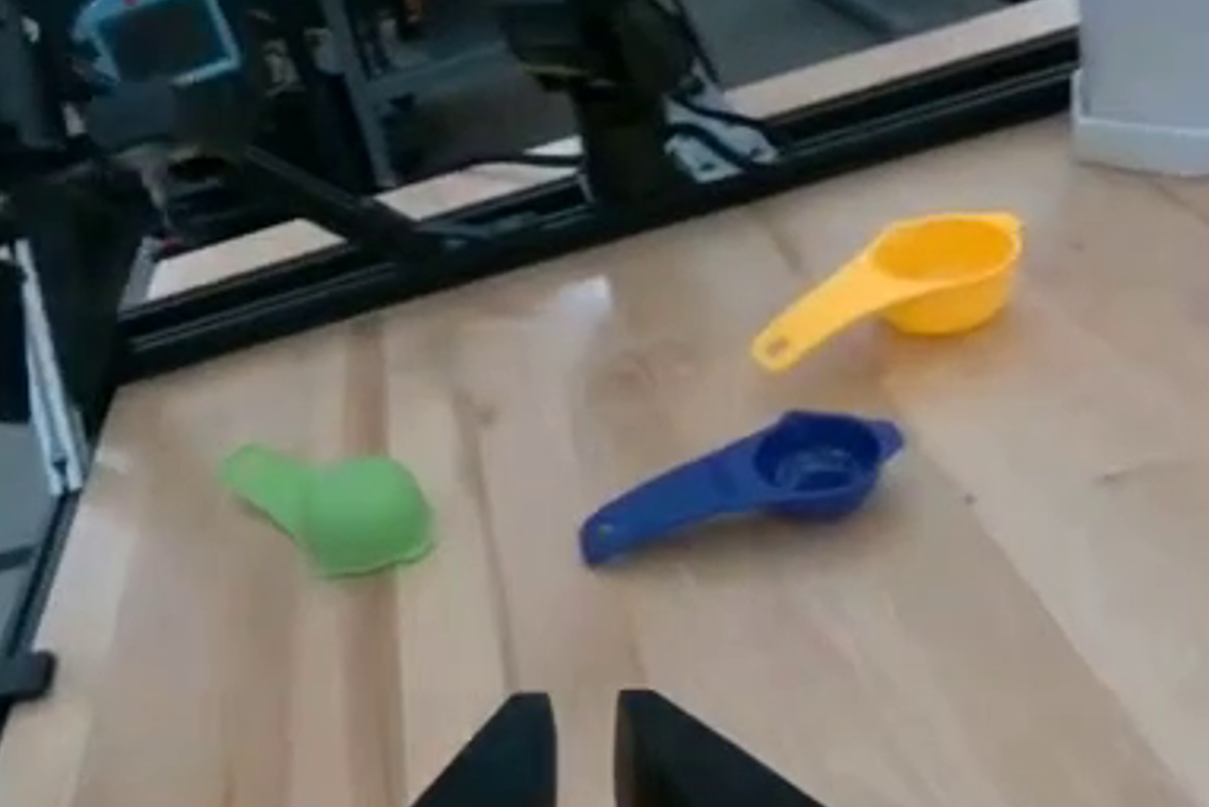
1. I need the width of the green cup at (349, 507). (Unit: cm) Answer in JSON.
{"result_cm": 4.8}
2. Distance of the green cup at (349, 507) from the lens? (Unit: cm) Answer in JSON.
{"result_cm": 45.6}
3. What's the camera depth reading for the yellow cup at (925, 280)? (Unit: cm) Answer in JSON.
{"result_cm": 45.3}
